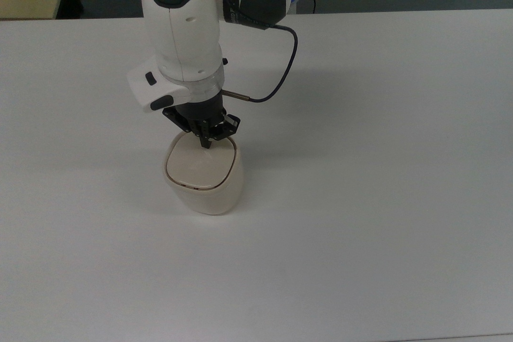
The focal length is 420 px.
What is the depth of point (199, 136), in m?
0.735
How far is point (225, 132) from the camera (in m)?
0.701
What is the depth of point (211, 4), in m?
0.479
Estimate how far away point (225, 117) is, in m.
0.684
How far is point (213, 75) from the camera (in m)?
0.563
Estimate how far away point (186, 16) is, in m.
0.462
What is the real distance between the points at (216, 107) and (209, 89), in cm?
6.3
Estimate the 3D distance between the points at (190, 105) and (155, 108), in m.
0.055
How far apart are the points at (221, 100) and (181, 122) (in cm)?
10.7
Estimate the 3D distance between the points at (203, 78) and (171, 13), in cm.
11.3
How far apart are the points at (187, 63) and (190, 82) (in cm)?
3.4
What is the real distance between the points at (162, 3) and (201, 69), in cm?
10.4
